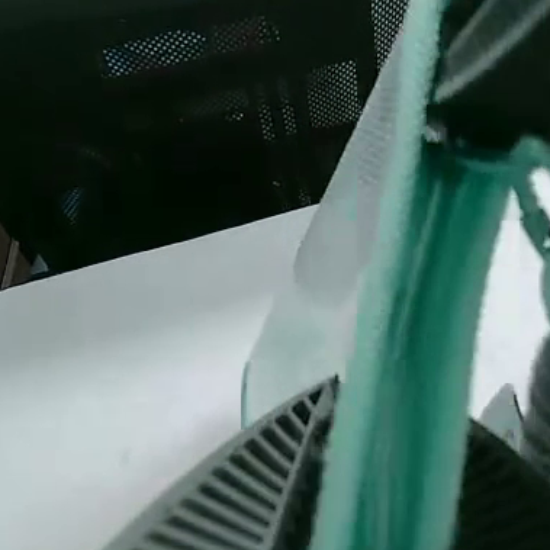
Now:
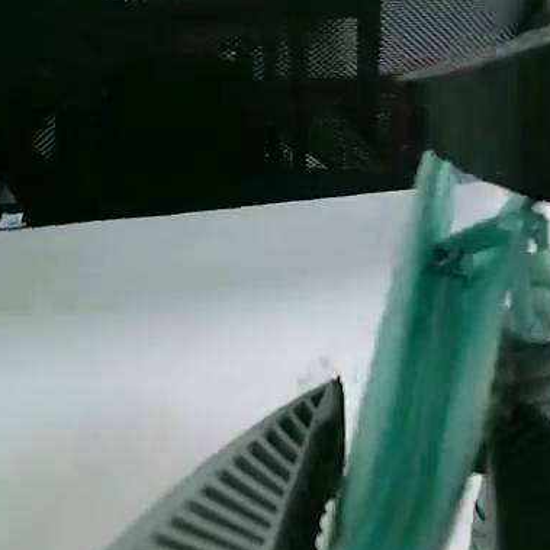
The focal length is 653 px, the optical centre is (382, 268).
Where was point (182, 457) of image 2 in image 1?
hidden
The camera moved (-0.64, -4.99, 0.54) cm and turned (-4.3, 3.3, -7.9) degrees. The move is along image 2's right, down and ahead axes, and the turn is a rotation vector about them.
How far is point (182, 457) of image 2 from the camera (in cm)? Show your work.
Same point in image 1: hidden, so can't triangulate
Estimated depth ≈ 32.1 cm
